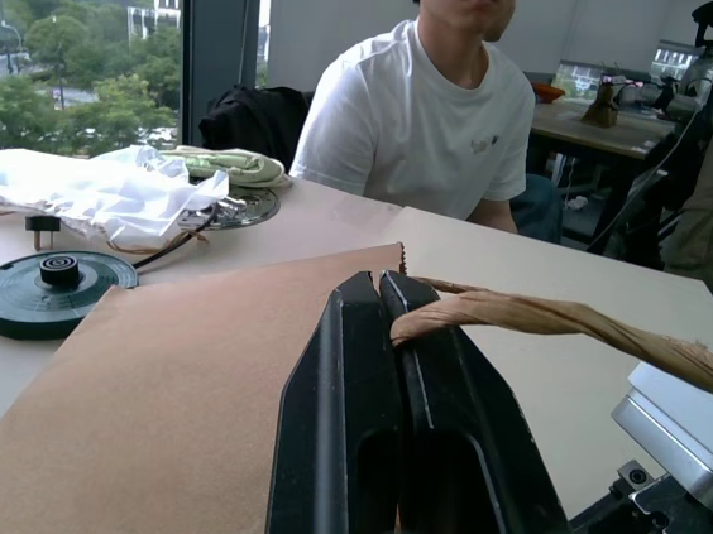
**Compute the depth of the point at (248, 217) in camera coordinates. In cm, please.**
59.8 cm

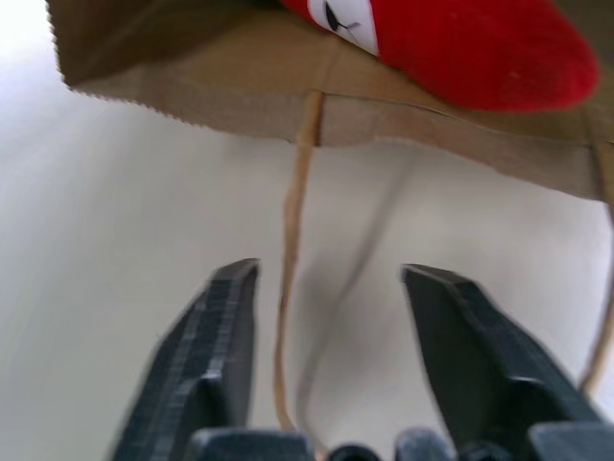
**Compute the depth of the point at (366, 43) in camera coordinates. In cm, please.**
12.4 cm

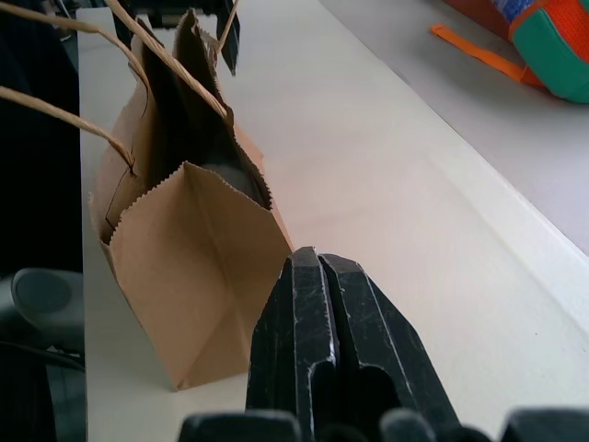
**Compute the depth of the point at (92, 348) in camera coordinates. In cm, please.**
23.5 cm

